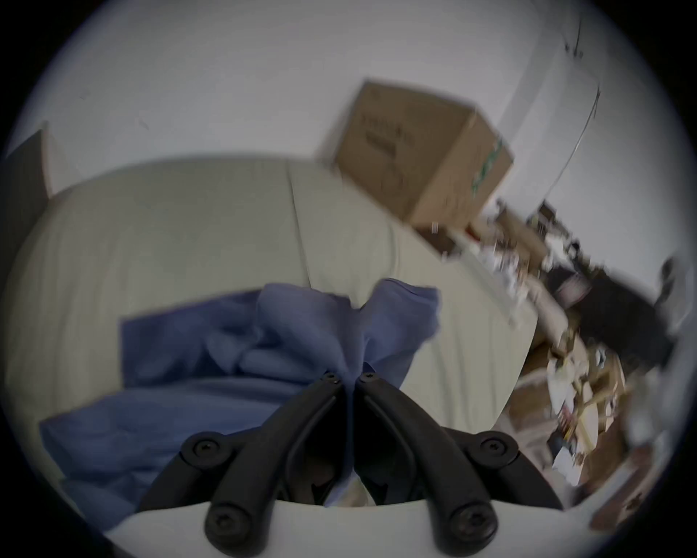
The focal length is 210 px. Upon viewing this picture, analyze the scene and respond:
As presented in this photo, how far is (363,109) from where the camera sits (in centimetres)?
72.0

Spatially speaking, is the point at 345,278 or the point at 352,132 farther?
the point at 352,132

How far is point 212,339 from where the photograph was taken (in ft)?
0.684

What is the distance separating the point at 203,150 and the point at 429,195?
0.889 meters

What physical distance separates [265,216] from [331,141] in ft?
2.283

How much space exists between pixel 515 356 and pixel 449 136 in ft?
2.164

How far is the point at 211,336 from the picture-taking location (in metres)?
0.212

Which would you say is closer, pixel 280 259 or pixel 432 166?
pixel 280 259

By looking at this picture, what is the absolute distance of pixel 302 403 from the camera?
2.80 inches

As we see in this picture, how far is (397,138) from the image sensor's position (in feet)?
2.042

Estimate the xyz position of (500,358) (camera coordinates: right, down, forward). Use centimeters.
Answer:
(37.3, 19.2, 39.5)

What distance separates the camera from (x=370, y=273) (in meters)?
0.436

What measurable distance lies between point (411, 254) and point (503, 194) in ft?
7.999

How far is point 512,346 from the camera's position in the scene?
1.454 feet

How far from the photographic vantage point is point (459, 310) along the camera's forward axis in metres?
0.461

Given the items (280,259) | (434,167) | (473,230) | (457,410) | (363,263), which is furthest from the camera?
(473,230)

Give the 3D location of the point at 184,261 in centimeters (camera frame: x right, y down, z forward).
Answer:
(-29.1, -3.4, 28.9)

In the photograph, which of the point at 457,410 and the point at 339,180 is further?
the point at 339,180

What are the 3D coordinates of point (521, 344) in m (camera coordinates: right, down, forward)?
(0.526, 0.196, 0.467)

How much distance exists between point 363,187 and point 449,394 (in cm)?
78.6

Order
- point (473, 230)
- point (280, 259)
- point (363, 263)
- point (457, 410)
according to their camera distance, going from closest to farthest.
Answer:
point (457, 410) → point (280, 259) → point (363, 263) → point (473, 230)

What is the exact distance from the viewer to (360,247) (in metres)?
0.492

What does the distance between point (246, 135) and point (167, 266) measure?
0.705m
